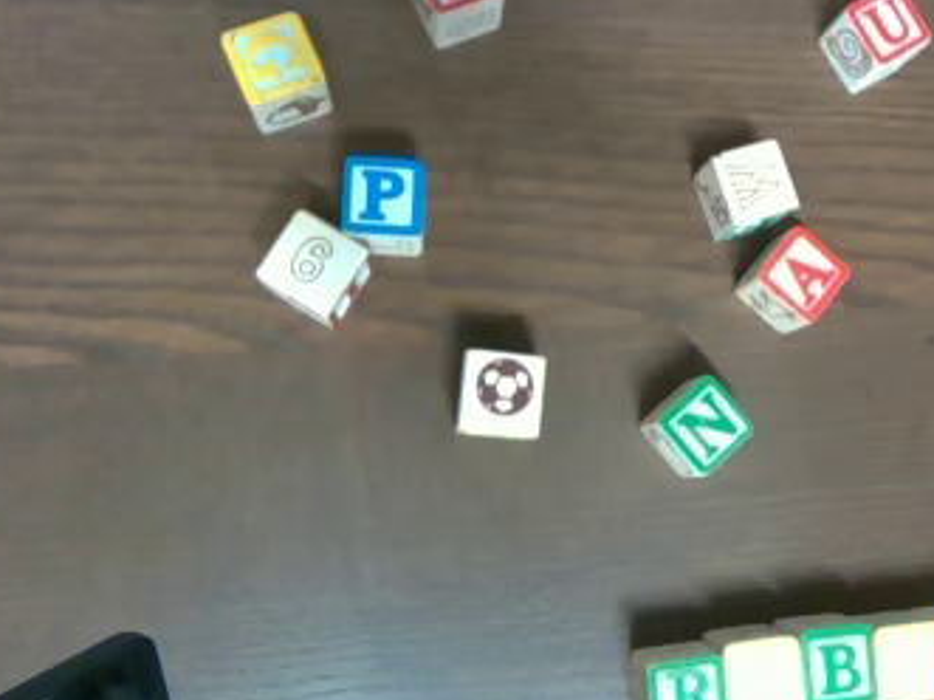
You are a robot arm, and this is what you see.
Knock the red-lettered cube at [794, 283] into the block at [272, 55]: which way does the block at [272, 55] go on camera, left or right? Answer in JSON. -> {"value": "left"}
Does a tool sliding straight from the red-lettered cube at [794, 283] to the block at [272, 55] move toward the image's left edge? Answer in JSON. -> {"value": "yes"}
